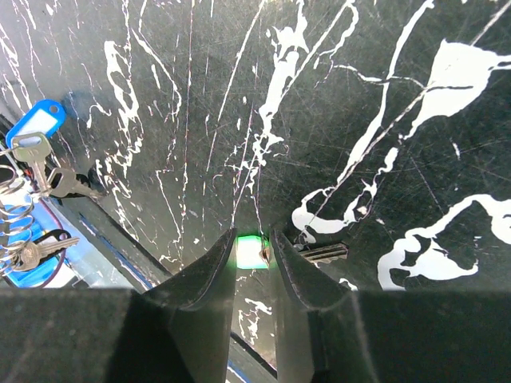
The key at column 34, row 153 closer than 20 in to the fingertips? yes
